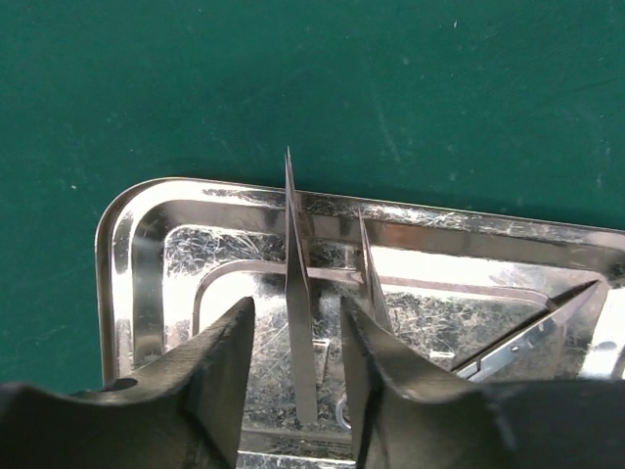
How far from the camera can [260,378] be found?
180 millimetres

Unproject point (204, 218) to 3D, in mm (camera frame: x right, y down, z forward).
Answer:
(-44, -6, 157)

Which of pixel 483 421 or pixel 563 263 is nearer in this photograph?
pixel 483 421

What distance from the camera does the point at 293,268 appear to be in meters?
0.162

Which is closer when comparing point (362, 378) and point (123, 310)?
point (362, 378)

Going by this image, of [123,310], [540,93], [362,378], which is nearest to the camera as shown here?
[362,378]

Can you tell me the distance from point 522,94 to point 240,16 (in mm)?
109

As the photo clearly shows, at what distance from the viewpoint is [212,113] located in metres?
0.146

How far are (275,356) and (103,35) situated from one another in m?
0.146

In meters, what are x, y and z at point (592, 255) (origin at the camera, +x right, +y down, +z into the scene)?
(0.121, 0.009, 0.161)

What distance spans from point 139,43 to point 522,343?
0.203 metres

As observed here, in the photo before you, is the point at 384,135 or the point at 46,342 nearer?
the point at 384,135

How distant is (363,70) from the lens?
0.141 meters

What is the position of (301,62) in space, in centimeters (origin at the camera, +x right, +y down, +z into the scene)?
(-0.4, -6.3, 14.0)

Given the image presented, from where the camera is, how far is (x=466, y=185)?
153mm

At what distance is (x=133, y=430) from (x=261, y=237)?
11.5 cm

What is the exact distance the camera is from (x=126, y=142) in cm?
14.9

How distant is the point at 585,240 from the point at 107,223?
0.201 m

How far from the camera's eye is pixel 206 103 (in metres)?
0.145

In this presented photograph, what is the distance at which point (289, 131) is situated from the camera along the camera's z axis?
0.484ft

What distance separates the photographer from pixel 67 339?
175 mm

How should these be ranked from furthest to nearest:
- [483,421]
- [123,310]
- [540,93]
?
[123,310], [540,93], [483,421]

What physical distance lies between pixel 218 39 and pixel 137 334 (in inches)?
5.07
